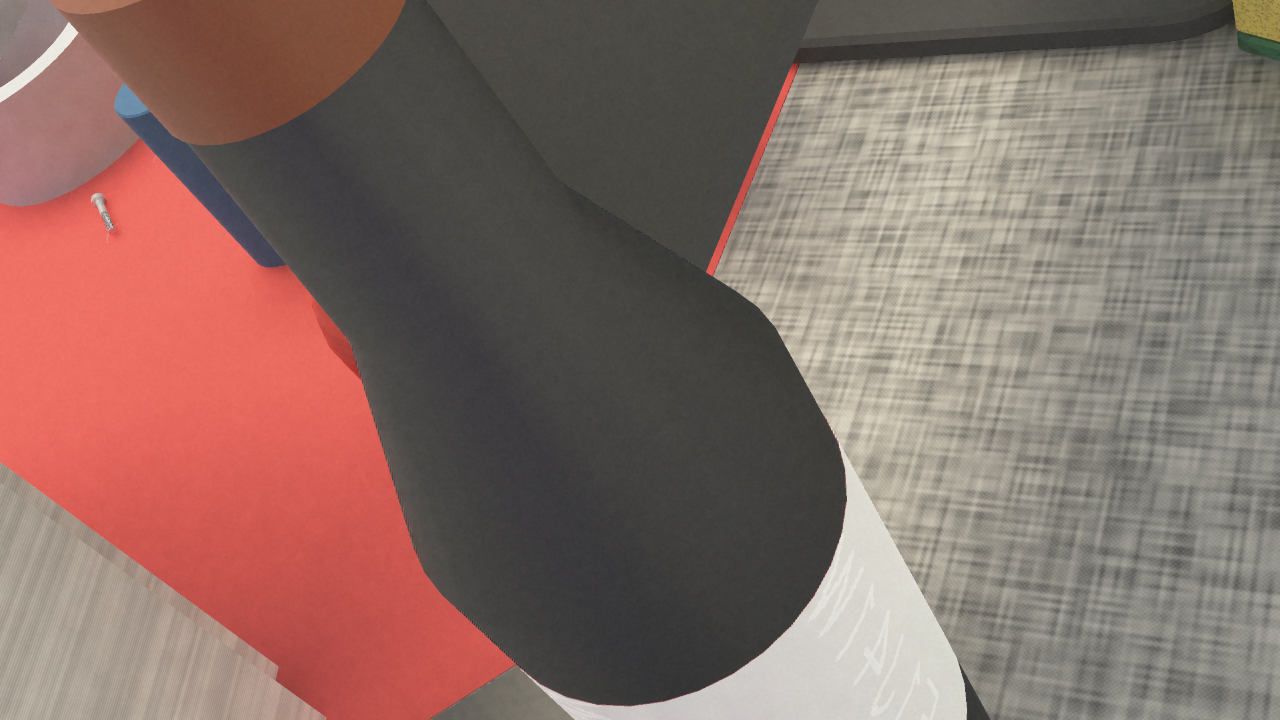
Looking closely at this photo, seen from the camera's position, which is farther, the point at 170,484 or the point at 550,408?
the point at 170,484

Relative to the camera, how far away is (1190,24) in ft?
1.24

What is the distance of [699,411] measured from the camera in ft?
0.57

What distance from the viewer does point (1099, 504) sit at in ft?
1.03

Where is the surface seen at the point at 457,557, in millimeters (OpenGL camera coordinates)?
(-23, -25, -181)

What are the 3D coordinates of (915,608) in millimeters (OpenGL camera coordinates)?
(45, -41, -232)

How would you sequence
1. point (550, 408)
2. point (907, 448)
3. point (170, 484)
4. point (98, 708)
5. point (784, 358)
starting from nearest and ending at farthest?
point (550, 408), point (784, 358), point (98, 708), point (907, 448), point (170, 484)

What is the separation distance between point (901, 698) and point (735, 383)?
0.249 ft

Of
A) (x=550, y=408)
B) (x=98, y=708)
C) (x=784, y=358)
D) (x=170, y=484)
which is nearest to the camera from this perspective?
(x=550, y=408)

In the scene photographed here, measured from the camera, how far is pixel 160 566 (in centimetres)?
42.7

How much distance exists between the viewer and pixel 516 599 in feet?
0.59

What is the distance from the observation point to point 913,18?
421mm

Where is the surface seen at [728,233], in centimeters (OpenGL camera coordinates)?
(2.6, 3.7, -41.3)

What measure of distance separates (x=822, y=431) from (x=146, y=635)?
0.18 m

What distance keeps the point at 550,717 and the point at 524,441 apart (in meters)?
0.18

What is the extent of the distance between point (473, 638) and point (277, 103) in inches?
9.81

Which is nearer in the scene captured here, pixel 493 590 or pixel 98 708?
pixel 493 590

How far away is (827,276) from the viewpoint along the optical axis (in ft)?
1.27

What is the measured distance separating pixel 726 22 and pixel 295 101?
0.17 metres

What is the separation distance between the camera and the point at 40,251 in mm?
568

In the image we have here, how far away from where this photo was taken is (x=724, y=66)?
289 mm

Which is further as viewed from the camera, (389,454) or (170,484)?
(170,484)
